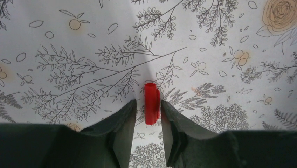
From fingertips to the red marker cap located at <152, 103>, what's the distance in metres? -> 0.007
